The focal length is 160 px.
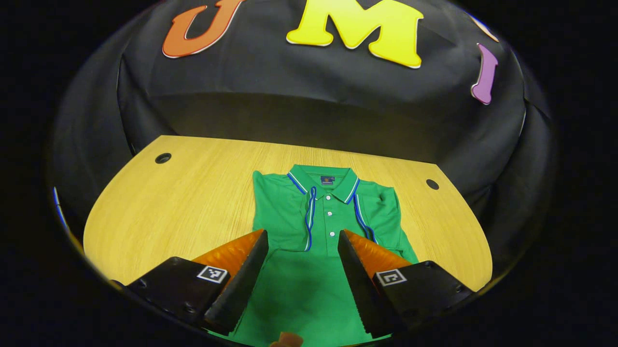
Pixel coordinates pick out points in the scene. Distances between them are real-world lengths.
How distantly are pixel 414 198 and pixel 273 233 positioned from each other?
391 mm

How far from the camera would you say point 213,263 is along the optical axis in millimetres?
68

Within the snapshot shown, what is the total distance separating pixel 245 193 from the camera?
312mm

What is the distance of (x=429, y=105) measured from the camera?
306mm

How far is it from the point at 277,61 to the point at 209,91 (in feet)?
0.668

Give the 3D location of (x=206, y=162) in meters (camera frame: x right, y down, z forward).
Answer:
(-0.285, -0.042, 0.364)

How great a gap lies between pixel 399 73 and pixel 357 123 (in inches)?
8.03

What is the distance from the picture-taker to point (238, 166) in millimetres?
371

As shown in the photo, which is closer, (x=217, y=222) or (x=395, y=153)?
(x=217, y=222)

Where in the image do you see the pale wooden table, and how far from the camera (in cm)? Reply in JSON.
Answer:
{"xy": [193, 193], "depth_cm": 27.3}

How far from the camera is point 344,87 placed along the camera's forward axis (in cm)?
30.4

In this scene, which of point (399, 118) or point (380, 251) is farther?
point (399, 118)

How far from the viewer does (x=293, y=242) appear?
238 mm

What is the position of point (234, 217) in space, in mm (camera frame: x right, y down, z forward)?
(-139, 90, 260)

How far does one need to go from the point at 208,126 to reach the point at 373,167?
0.533 metres

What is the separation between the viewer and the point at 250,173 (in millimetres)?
360

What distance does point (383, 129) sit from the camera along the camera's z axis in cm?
39.7

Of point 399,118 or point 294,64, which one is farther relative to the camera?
point 399,118
